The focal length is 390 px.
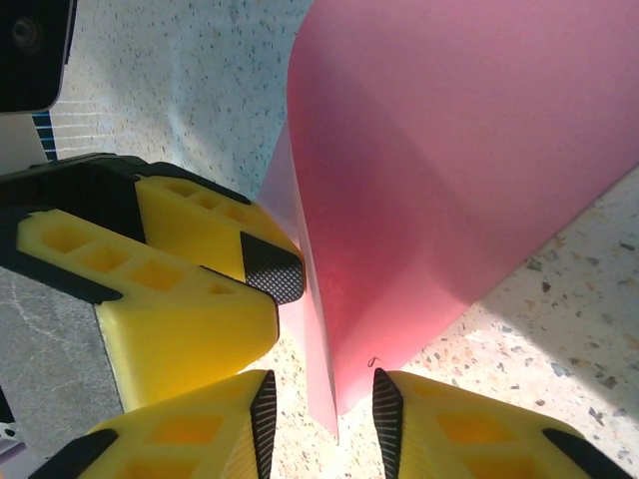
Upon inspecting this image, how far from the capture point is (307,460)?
201mm

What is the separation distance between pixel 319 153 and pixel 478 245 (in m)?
0.065

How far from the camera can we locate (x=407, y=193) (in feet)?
0.378

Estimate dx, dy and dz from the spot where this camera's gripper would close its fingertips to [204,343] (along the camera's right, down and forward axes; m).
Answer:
(-0.028, -0.012, -0.004)

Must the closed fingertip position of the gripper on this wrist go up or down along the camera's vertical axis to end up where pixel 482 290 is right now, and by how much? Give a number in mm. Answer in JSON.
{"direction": "up", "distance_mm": 22}

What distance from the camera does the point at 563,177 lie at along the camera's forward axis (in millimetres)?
84

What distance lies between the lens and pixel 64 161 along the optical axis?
0.133 metres

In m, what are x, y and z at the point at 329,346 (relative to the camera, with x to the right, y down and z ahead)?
(0.004, 0.042, 0.159)

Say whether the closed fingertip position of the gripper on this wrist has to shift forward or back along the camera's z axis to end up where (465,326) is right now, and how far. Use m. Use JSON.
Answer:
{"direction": "forward", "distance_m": 0.018}

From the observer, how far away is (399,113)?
11.1cm

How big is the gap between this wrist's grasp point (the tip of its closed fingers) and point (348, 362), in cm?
6.1

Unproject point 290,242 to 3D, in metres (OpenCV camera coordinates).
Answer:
(-0.010, 0.000, 0.125)

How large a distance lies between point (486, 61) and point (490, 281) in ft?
0.178

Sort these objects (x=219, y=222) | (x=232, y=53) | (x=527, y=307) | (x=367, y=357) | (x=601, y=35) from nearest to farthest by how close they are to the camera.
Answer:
(x=601, y=35) < (x=527, y=307) < (x=219, y=222) < (x=367, y=357) < (x=232, y=53)

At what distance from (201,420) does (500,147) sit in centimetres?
8.7

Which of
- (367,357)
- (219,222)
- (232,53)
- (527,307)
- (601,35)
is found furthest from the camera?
(232,53)

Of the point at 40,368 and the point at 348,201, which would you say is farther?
the point at 348,201

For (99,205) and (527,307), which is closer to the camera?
(527,307)

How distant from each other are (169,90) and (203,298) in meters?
0.176

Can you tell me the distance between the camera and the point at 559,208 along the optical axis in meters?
0.086

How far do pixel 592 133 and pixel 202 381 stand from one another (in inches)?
3.95

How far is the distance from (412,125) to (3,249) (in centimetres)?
10.3

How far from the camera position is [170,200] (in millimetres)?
124

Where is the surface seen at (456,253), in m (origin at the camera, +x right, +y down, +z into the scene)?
(0.037, 0.003, 0.108)

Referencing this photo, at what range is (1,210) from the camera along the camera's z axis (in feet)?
0.310

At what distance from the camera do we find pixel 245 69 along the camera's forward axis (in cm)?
16.2

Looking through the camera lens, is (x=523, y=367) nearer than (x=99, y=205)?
Yes
